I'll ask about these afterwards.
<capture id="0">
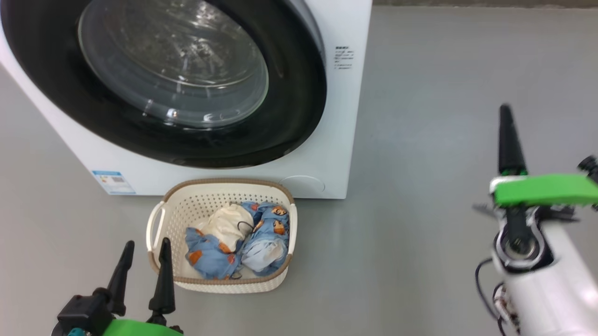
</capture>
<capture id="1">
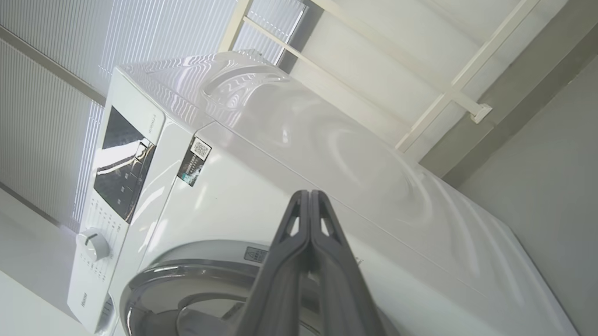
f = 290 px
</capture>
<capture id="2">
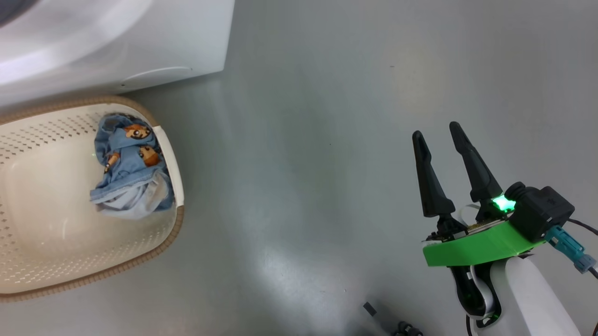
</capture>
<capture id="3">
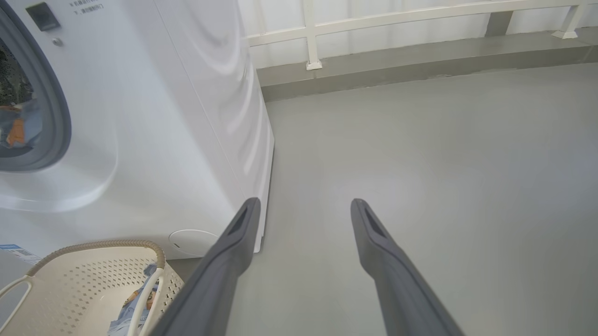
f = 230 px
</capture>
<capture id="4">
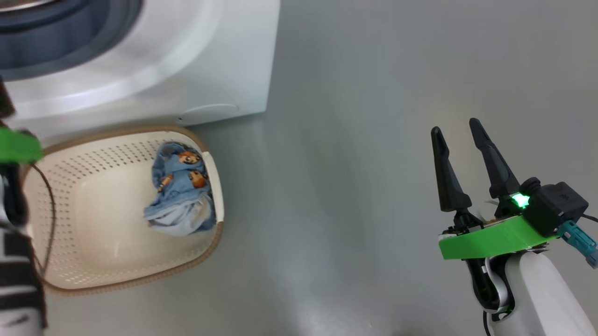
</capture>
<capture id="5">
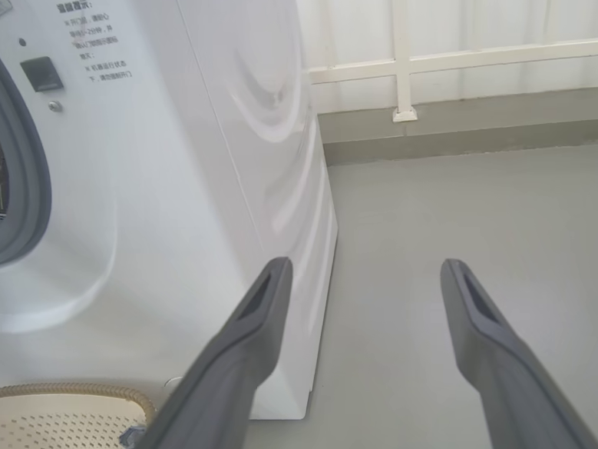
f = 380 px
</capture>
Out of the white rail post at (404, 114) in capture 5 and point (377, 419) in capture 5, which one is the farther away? the white rail post at (404, 114) in capture 5
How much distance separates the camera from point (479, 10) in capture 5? 972 mm
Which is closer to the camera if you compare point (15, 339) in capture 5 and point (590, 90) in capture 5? point (15, 339) in capture 5
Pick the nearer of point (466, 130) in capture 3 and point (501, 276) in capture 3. point (501, 276) in capture 3
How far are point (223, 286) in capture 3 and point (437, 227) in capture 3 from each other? 538 mm
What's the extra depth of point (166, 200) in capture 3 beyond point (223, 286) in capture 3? 297 mm
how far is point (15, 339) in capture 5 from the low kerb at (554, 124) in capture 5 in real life 1169 mm
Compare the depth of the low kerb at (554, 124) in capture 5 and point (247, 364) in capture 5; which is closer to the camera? point (247, 364) in capture 5
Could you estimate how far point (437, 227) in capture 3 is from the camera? 493 mm
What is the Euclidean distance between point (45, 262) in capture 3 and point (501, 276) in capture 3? 851 mm
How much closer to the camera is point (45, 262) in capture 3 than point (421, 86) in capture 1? 721 mm
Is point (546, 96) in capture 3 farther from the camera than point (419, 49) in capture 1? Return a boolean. false
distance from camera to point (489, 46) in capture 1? 950 mm
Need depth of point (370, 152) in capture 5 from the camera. 1086 mm
